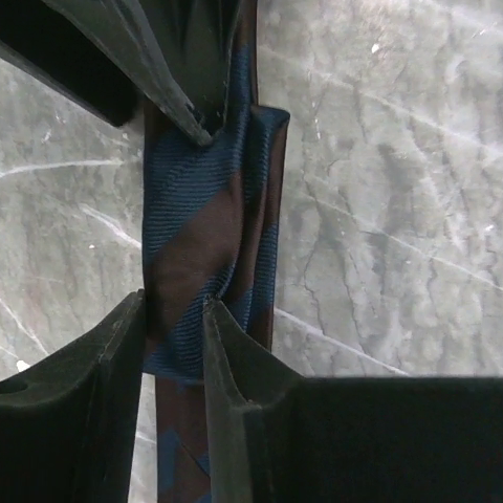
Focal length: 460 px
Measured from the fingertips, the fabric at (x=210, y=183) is 0.042 meters away.
